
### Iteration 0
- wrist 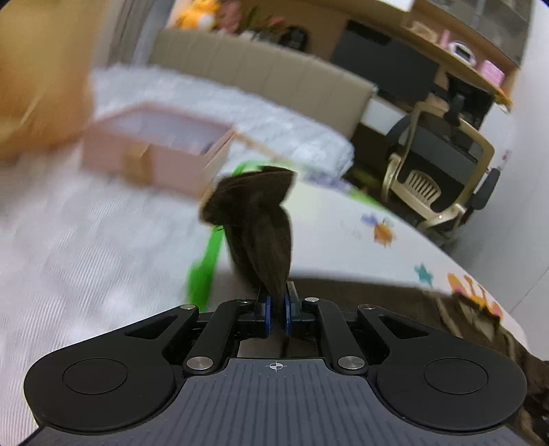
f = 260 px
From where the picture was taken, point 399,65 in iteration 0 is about 1.235 meters away.

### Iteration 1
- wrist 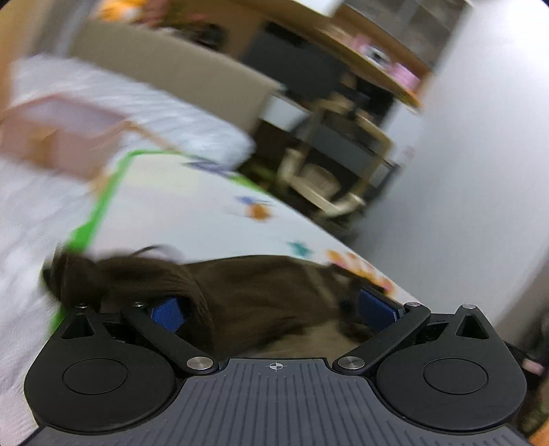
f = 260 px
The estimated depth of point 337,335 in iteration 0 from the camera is 0.071 meters.
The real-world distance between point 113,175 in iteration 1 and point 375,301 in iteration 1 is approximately 0.345 meters.
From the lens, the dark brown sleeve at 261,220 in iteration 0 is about 0.116 meters away.
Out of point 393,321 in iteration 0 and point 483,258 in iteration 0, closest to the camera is point 393,321 in iteration 0.
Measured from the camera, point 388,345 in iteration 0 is 0.062 meters away.
